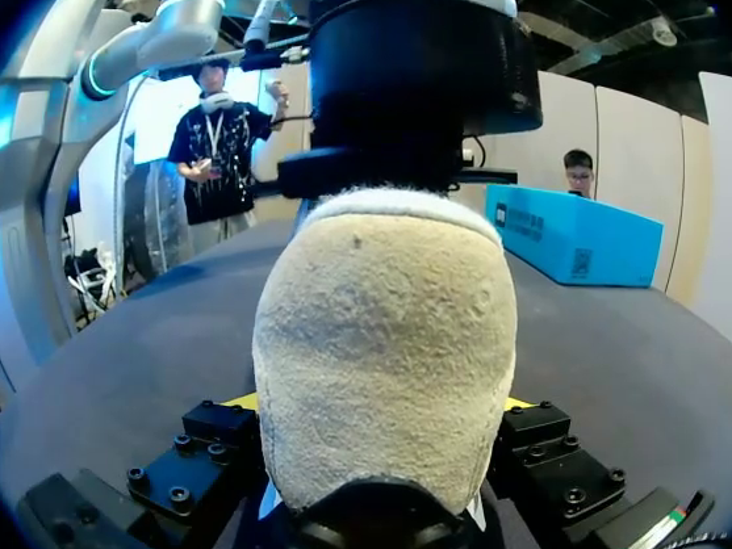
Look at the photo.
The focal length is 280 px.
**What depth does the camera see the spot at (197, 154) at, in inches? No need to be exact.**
~43 in

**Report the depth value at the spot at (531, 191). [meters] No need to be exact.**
~0.44 m

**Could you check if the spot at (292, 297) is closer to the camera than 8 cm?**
yes

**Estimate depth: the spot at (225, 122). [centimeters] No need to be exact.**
~110 cm

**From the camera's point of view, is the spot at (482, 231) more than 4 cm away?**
yes

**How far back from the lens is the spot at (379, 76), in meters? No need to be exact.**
~0.07 m

